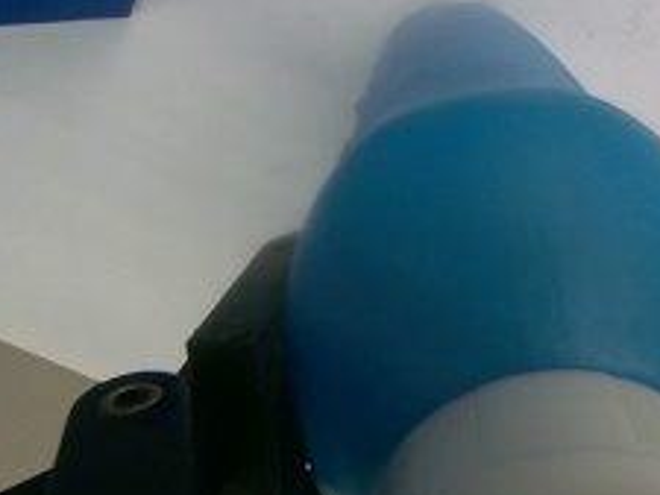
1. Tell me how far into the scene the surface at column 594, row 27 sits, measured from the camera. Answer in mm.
Roughly 196mm
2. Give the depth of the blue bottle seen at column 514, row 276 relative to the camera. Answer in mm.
Roughly 62mm
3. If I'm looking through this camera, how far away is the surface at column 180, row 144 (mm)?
Roughly 232mm
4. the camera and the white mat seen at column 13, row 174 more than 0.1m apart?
Yes
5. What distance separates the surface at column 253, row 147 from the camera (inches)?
Roughly 9.0in
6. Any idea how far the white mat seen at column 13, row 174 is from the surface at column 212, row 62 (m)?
Roughly 0.083m
